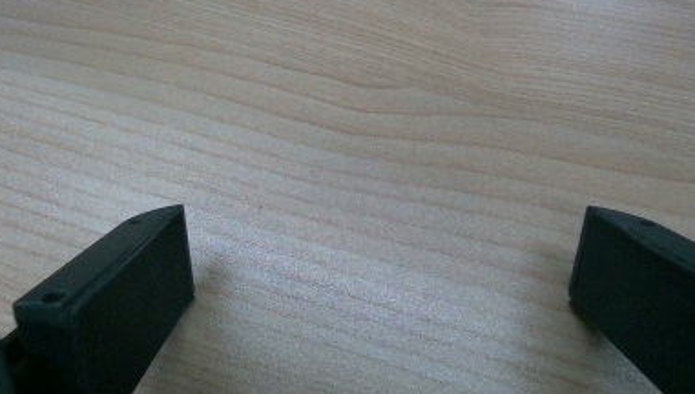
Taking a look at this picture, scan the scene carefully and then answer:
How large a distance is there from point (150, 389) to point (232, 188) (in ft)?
0.176

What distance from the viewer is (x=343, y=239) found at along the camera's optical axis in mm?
107

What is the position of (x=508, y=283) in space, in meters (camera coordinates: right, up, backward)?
(0.041, -0.022, -0.102)

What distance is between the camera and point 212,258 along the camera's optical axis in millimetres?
105

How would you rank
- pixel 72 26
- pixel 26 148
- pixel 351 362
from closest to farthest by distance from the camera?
pixel 351 362, pixel 26 148, pixel 72 26

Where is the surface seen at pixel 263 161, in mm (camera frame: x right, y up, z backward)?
(-25, 11, -117)

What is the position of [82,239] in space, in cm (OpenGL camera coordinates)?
(-7.2, -1.2, -10.7)

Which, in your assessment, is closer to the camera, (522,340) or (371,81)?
(522,340)

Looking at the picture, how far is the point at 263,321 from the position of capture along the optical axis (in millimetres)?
98

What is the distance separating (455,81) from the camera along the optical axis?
130mm

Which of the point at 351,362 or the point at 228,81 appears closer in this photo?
the point at 351,362

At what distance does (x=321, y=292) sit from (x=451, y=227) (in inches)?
1.55

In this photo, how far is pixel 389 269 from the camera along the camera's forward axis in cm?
10.4

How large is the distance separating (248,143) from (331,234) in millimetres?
39

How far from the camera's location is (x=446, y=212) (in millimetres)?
111

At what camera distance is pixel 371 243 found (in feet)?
0.351

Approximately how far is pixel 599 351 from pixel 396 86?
92 mm

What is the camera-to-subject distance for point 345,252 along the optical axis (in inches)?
4.16

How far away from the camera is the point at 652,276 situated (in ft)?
0.221

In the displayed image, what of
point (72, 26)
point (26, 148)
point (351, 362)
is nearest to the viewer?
point (351, 362)

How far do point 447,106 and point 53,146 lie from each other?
123 mm

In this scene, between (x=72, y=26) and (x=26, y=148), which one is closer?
(x=26, y=148)

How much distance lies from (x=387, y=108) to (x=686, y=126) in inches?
3.67
